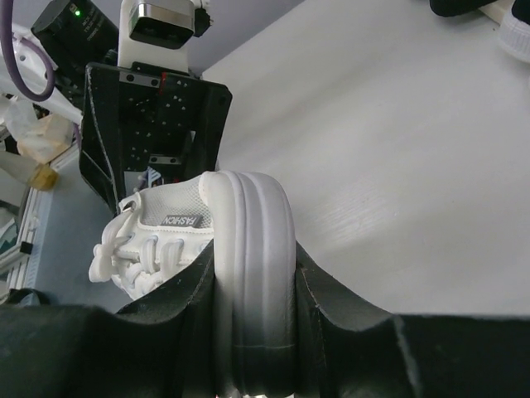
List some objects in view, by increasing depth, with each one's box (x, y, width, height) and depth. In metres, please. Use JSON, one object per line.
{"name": "white shoe", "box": [89, 172, 207, 224], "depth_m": 0.177}
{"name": "plastic bottle", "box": [0, 152, 59, 39], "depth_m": 0.835}

